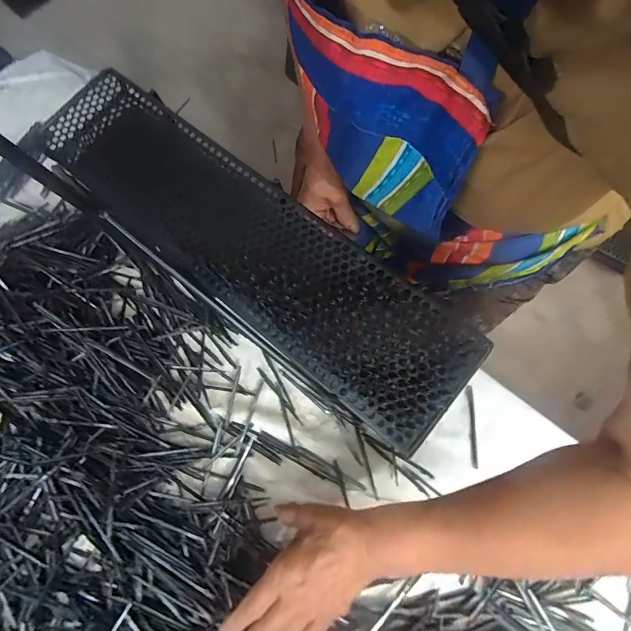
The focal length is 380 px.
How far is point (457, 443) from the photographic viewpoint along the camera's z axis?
437 millimetres

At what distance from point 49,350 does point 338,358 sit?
0.340 meters

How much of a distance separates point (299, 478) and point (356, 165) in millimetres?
345

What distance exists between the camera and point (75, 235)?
1.612 feet

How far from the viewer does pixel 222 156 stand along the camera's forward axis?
46.9 cm

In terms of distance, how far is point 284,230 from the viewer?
0.438 metres

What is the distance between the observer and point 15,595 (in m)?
0.439

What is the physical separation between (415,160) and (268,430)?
1.087ft

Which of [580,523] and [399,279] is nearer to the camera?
[580,523]

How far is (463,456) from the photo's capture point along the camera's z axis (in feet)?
1.419

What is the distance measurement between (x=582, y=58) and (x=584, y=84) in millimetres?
12

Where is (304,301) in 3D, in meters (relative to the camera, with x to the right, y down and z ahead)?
(-0.011, -0.015, 0.408)

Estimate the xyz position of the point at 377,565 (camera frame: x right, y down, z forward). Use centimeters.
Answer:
(5.4, 21.4, 33.2)

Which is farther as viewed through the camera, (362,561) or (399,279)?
(399,279)

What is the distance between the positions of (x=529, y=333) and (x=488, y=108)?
96.4cm

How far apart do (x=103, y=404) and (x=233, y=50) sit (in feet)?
4.440

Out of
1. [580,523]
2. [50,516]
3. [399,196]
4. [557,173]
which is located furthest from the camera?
[50,516]

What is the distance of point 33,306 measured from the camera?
46.2cm

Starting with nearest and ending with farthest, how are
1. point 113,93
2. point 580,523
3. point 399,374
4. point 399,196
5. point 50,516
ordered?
point 580,523 < point 399,196 < point 399,374 < point 50,516 < point 113,93

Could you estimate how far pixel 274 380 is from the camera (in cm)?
47.9

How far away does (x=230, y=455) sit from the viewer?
452mm

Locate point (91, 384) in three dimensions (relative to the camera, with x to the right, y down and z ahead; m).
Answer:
(-0.268, 0.082, 0.464)

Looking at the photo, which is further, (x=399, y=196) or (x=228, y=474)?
(x=228, y=474)
